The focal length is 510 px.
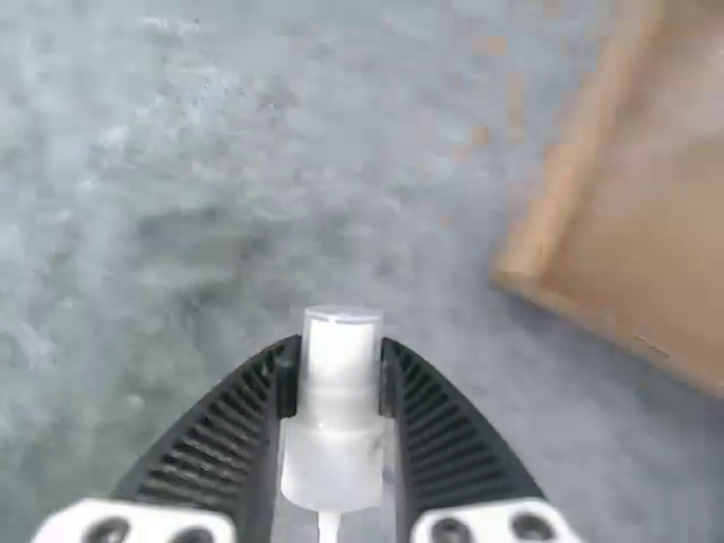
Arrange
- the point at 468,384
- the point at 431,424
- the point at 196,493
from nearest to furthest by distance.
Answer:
the point at 196,493 → the point at 431,424 → the point at 468,384

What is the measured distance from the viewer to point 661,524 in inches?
9.28

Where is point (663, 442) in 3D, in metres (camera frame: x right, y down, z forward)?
(0.135, 0.079, 0.237)

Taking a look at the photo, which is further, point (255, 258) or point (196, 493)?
point (255, 258)

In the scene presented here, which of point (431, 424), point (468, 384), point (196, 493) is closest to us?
point (196, 493)

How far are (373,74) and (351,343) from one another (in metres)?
0.17

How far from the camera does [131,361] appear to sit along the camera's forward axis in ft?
0.80

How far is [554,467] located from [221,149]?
221 mm

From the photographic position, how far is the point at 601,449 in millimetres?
237

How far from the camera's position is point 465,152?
0.25 metres

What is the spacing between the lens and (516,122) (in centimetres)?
25.8

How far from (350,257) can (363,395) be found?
0.13 m

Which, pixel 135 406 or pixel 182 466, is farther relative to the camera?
pixel 135 406

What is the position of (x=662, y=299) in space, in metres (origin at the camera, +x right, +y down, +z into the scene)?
(0.149, 0.014, 0.263)

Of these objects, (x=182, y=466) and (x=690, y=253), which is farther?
(x=690, y=253)

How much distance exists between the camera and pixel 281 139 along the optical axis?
0.26m

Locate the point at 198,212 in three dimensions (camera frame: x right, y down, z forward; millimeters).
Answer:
(-85, -30, 250)

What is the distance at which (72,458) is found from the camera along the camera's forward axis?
0.24 meters

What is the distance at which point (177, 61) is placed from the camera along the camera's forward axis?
0.26m

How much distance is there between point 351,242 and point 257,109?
0.270ft

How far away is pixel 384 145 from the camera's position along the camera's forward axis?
0.25m

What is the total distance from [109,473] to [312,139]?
18.6 centimetres

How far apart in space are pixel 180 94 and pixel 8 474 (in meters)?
0.20
